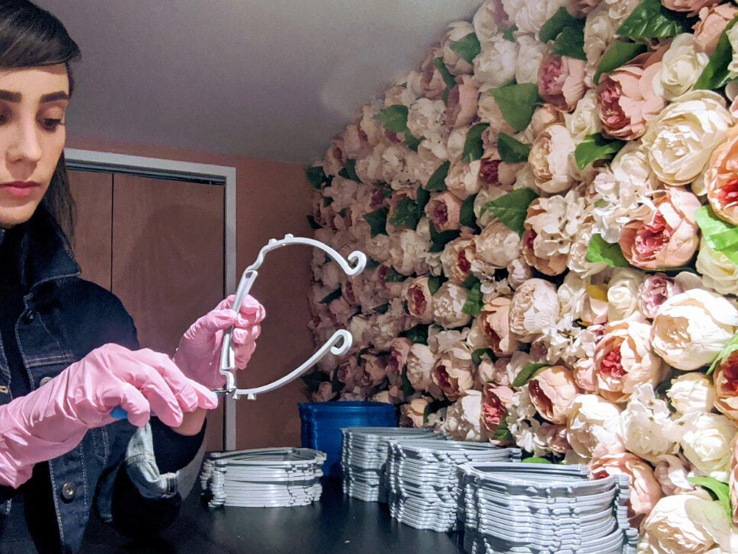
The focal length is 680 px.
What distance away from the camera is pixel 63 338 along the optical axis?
0.97 meters

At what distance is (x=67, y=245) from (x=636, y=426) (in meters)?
0.85

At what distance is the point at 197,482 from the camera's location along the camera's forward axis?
1358mm

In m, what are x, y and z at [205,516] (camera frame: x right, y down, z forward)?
(-0.29, 0.43, 1.21)

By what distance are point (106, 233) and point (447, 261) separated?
2.28 feet

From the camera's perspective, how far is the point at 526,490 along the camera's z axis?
905 mm

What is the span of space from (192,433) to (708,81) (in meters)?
0.85

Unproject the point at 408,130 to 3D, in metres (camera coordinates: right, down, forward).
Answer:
(0.09, -0.34, 1.58)

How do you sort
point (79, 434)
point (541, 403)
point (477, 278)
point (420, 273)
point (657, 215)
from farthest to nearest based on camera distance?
point (420, 273) > point (477, 278) > point (541, 403) > point (657, 215) > point (79, 434)

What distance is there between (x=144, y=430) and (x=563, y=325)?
0.65 meters

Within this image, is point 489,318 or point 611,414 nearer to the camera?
point 611,414

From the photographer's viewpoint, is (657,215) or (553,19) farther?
(553,19)

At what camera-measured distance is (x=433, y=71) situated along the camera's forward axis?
4.81 feet

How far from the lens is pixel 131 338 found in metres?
1.09

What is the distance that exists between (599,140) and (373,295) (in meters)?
0.82

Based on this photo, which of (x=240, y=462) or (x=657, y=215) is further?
(x=240, y=462)

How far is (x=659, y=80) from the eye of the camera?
93 cm

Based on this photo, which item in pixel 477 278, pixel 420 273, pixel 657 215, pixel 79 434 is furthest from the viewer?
pixel 420 273

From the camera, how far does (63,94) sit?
90cm

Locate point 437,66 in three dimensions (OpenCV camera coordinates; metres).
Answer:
(0.14, -0.44, 1.44)

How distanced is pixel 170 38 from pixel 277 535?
955mm

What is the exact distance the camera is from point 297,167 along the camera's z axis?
6.22ft

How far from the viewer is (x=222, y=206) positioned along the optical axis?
4.99 feet
